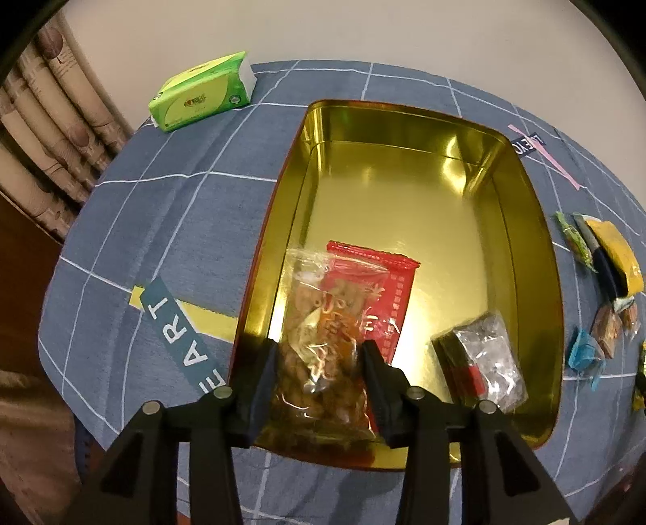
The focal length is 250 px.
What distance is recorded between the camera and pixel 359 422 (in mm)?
99

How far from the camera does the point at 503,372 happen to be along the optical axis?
103mm

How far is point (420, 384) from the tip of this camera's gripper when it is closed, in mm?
68

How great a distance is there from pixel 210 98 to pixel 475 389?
14.94 inches

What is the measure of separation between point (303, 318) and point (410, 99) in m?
0.30

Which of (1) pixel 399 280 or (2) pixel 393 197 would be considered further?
(2) pixel 393 197

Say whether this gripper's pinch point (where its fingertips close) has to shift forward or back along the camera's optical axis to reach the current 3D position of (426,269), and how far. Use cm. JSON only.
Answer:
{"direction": "forward", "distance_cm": 2.6}

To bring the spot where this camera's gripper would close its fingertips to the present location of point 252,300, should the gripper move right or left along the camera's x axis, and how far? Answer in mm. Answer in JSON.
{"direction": "left", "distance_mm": 31}

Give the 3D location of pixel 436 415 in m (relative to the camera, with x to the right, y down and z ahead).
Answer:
(0.036, 0.042, 0.062)

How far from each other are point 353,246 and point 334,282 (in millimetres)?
44

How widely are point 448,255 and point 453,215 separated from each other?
0.04m

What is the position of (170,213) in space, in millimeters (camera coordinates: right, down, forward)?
(-137, -61, 195)

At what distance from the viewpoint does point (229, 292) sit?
6.43 inches

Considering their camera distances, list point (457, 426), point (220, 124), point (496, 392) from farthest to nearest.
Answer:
point (220, 124) → point (496, 392) → point (457, 426)

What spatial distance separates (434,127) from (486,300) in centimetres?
14.7

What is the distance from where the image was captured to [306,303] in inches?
4.78

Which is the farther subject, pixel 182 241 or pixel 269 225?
pixel 182 241

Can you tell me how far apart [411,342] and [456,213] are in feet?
0.36

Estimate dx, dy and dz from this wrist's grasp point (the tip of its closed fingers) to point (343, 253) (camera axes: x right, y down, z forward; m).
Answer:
(0.016, -0.051, 0.028)

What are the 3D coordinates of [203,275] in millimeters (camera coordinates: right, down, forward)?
(-85, -2, 169)

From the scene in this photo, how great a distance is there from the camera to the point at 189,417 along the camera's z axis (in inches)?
2.56

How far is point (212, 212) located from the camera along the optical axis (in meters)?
0.19

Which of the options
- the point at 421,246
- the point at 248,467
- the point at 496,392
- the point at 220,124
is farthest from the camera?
the point at 220,124

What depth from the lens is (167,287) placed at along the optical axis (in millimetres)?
167

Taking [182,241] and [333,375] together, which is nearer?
[333,375]

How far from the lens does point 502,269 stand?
0.15 meters

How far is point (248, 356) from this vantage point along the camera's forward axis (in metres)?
0.11
